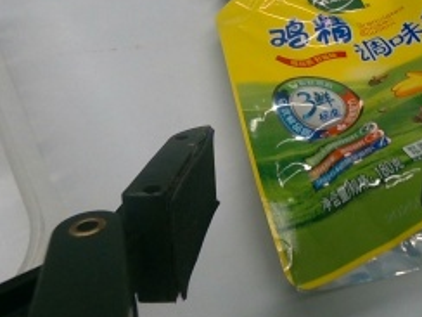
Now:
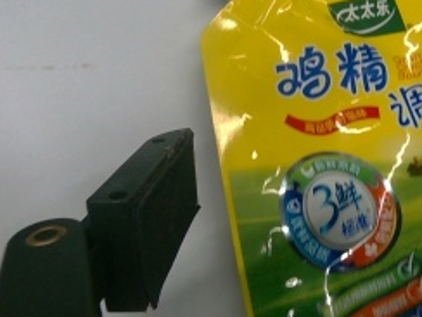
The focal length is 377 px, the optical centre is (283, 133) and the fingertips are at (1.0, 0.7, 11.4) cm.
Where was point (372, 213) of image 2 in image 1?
[342, 108]
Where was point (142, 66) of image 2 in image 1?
[177, 45]
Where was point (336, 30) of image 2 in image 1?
[313, 10]
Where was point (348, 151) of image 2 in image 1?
[323, 75]
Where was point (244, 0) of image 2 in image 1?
out of view
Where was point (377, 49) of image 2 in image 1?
[343, 18]
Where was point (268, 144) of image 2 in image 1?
[264, 71]
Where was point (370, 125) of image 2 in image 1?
[340, 61]
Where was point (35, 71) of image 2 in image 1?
[104, 52]
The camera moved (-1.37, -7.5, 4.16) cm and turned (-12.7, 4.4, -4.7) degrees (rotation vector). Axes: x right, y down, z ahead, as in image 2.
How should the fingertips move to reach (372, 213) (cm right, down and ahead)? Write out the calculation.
Same point in image 1: (342, 108)
Lens distortion: small
Without the rotation = (342, 108) rotated by (12.7, -4.4, 4.7) degrees = (320, 26)
Disparity in y = 26 − 213 = -187 px
Pixels from centre = 26 − 133 = -107 px
Depth = (focal length × move down − pixels from centre × move ahead) ÷ disparity = (377 × (-7.5) − (-107) × 4.16) ÷ (-187) = (-2827.5 − (-445.12)) ÷ (-187) = -2382.38 ÷ (-187) = 12.7 cm
Right of the camera = (x − centre x) × depth ÷ focal length = (372 − 283) × 12.7 ÷ 377 = 3.0 cm
Down from the camera = (y − centre y) × depth ÷ focal length = (213 − 133) × 12.7 ÷ 377 = 2.7 cm
From the fingertips = (right, down, depth) − fingertips = (3.0, 2.7, 12.7) − (1.0, 0.7, 11.4) = (2.0, 2.0, 1.3) cm
Would closing now pinch that exact spot? no
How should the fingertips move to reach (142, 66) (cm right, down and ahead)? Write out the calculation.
Same point in image 1: (177, 45)
Lens distortion: small
Without the rotation = (177, 45) rotated by (12.7, -4.4, 4.7) degrees = (146, -64)
Disparity in y = -64 − 66 = -130 px
Pixels from centre = -64 − 133 = -197 px
Depth = (focal length × move down − pixels from centre × move ahead) ÷ disparity = (377 × (-7.5) − (-197) × 4.16) ÷ (-130) = (-2827.5 − (-819.52)) ÷ (-130) = -2007.98 ÷ (-130) = 15.4 cm
Right of the camera = (x − centre x) × depth ÷ focal length = (142 − 283) × 15.4 ÷ 377 = -5.8 cm
Down from the camera = (y − centre y) × depth ÷ focal length = (66 − 133) × 15.4 ÷ 377 = -2.7 cm
From the fingertips = (right, down, depth) − fingertips = (-5.8, -2.7, 15.4) − (1.0, 0.7, 11.4) = (-6.8, -3.4, 4.0) cm
Would closing now pinch that exact spot? no
